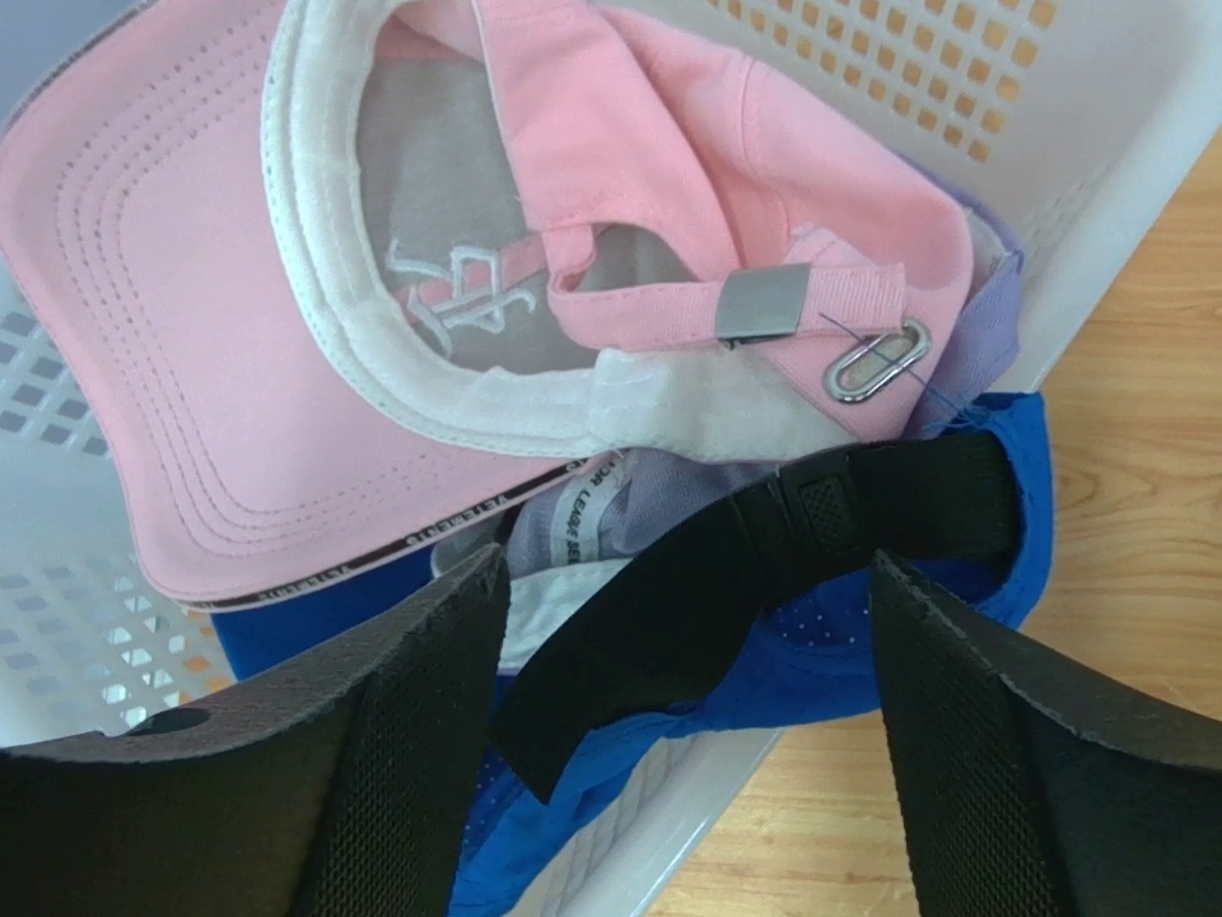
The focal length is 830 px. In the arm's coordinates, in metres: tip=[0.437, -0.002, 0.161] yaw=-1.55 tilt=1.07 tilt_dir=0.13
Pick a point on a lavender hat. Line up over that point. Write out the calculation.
Lavender hat: at (998, 317)
Going straight down, the gripper lands at: (691, 572)
Offset right in the image ≈ 0.062 m
Offset up in the image ≈ 0.057 m
Image right, in the arm's axes = (cos(yaw), sin(yaw)) = (cos(-1.55), sin(-1.55)) = (0.021, -1.000)
Image up, in the arm's axes = (-sin(yaw), cos(yaw)) = (1.000, 0.021)
Move = offset right × image right + offset up × image up = 0.062 × (0.021, -1.000) + 0.057 × (1.000, 0.021) = (0.058, -0.061) m
New position = tip + move = (0.437, -0.002) + (0.058, -0.061) = (0.495, -0.063) m
Length of the move = √(0.058² + (-0.061)²) = 0.084 m
Lined up before moving (within 0.02 m)? 0.084 ≥ 0.02, so no
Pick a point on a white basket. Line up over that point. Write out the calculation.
White basket: at (1090, 113)
Going straight down, the gripper lands at: (691, 572)
Offset right in the image ≈ 0.096 m
Offset up in the image ≈ 0.126 m
Image right, in the arm's axes = (cos(yaw), sin(yaw)) = (cos(-1.55), sin(-1.55)) = (0.021, -1.000)
Image up, in the arm's axes = (-sin(yaw), cos(yaw)) = (1.000, 0.021)
Move = offset right × image right + offset up × image up = 0.096 × (0.021, -1.000) + 0.126 × (1.000, 0.021) = (0.128, -0.093) m
New position = tip + move = (0.437, -0.002) + (0.128, -0.093) = (0.565, -0.095) m
Length of the move = √(0.128² + (-0.093)²) = 0.158 m
Lined up before moving (within 0.02 m)? 0.158 ≥ 0.02, so no
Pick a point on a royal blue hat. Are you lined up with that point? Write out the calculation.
Royal blue hat: at (1026, 575)
Going straight down, the gripper lands at: (691, 572)
Offset right in the image ≈ 0.058 m
Offset up in the image ≈ 0.000 m
Image right, in the arm's axes = (cos(yaw), sin(yaw)) = (cos(-1.55), sin(-1.55)) = (0.021, -1.000)
Image up, in the arm's axes = (-sin(yaw), cos(yaw)) = (1.000, 0.021)
Move = offset right × image right + offset up × image up = 0.058 × (0.021, -1.000) + 0.000 × (1.000, 0.021) = (0.001, -0.058) m
New position = tip + move = (0.437, -0.002) + (0.001, -0.058) = (0.438, -0.060) m
Length of the move = √(0.001² + (-0.058)²) = 0.058 m
Lined up (within 0.02 m)? 0.058 ≥ 0.02, so no
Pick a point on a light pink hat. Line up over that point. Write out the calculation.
Light pink hat: at (171, 285)
Going straight down, the gripper lands at: (691, 572)
Offset right in the image ≈ -0.167 m
Offset up in the image ≈ 0.087 m
Image right, in the arm's axes = (cos(yaw), sin(yaw)) = (cos(-1.55), sin(-1.55)) = (0.021, -1.000)
Image up, in the arm's axes = (-sin(yaw), cos(yaw)) = (1.000, 0.021)
Move = offset right × image right + offset up × image up = -0.167 × (0.021, -1.000) + 0.087 × (1.000, 0.021) = (0.083, 0.169) m
New position = tip + move = (0.437, -0.002) + (0.083, 0.169) = (0.520, 0.167) m
Length of the move = √(0.083² + 0.169²) = 0.188 m
Lined up before moving (within 0.02 m)? 0.188 ≥ 0.02, so no
